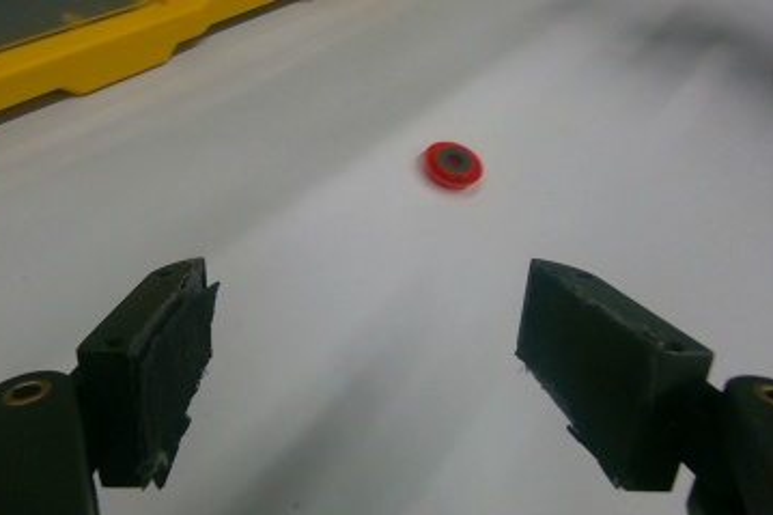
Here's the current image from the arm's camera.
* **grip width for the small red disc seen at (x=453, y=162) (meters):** 0.027
